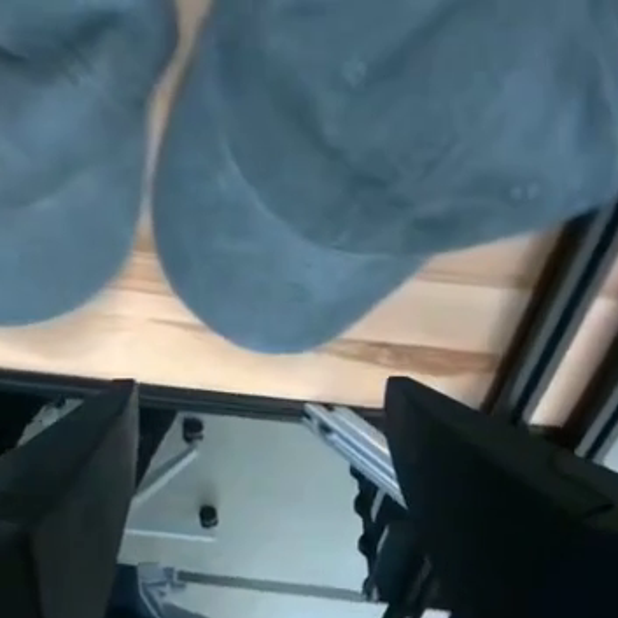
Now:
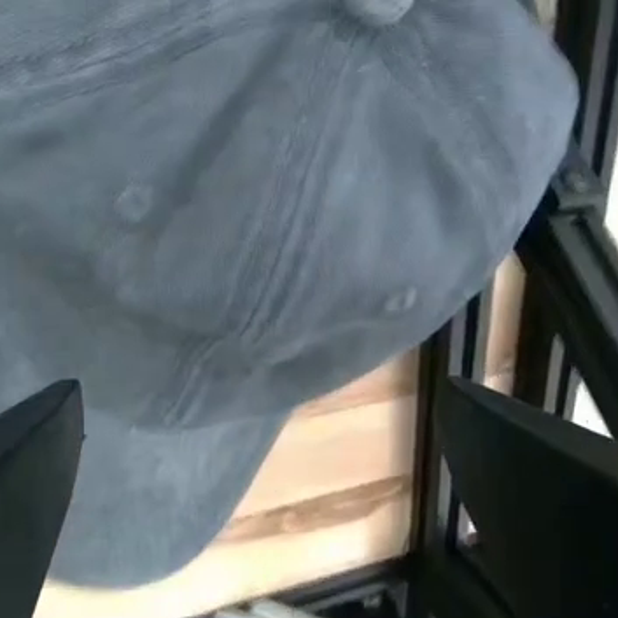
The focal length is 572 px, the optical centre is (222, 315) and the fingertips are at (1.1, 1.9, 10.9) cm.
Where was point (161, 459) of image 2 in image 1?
[311, 266]
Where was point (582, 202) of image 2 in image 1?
out of view
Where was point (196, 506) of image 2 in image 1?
[323, 311]
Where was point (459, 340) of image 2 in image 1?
[583, 259]
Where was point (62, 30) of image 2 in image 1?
out of view
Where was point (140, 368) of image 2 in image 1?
[317, 192]
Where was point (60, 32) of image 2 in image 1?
out of view
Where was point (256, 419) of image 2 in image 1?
[389, 257]
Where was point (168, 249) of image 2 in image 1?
[365, 108]
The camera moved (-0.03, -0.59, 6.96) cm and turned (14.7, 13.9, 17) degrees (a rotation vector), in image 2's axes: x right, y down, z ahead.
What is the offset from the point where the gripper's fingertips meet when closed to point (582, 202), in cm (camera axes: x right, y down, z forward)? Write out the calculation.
Match in image 1: out of view, so can't triangulate
Depth by eye ≈ 17.9 cm
Right of the camera = (x - centre x) · depth / focal length = (582 - 222) · 17.9 / 572 = 11.3 cm
Down from the camera = (y - centre y) · depth / focal length = (202 - 315) · 17.9 / 572 = -3.5 cm
From the fingertips = (right, down, depth) - fingertips = (11.3, -3.5, 17.9) - (1.1, 1.9, 10.9) = (10.2, -5.4, 7.0) cm
Would the fingertips close on that exact spot? no
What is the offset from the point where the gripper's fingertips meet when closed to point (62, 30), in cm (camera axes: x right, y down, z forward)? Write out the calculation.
Match in image 1: out of view, so can't triangulate
Depth by eye ≈ 14.8 cm
Right of the camera = (x - centre x) · depth / focal length = (62 - 222) · 14.8 / 572 = -4.1 cm
Down from the camera = (y - centre y) · depth / focal length = (30 - 315) · 14.8 / 572 = -7.4 cm
From the fingertips = (right, down, depth) - fingertips = (-4.1, -7.4, 14.8) - (1.1, 1.9, 10.9) = (-5.2, -9.3, 3.9) cm
Would the fingertips close on that exact spot? no
